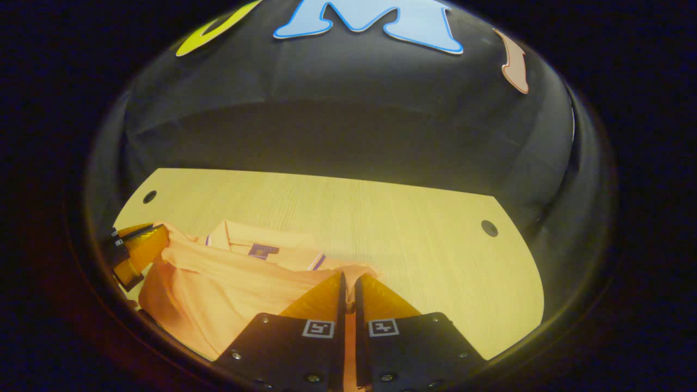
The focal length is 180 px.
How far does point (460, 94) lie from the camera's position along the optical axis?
226 millimetres

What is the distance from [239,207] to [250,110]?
21.5 cm

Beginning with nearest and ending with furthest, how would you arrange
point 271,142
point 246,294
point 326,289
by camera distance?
point 326,289 < point 246,294 < point 271,142

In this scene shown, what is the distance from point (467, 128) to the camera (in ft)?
0.92

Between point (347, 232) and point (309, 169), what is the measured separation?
0.18 meters

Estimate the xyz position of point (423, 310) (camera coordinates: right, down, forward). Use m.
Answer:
(0.099, 0.165, 0.170)

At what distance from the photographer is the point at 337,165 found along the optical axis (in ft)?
1.17

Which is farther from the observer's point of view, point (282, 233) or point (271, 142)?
point (271, 142)

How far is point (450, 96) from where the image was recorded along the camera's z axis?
0.23 meters

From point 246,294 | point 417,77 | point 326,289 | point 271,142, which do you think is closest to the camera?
point 326,289

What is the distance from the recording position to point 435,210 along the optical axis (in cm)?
33.4

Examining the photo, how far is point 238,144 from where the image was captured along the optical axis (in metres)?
0.31

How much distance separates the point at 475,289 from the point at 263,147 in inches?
19.68

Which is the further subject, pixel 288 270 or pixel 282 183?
pixel 282 183

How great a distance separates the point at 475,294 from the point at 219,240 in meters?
0.41

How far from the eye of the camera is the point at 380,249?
0.25 metres

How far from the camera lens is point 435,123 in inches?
11.11

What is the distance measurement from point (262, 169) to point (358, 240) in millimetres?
278

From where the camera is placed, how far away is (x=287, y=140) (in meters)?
0.31

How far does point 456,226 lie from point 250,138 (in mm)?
472

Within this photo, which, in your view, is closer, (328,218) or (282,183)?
(328,218)

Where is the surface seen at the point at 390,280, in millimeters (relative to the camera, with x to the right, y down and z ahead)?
(55, 123, 208)

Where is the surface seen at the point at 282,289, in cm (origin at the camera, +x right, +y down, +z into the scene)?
(-7.5, 11.4, 16.1)
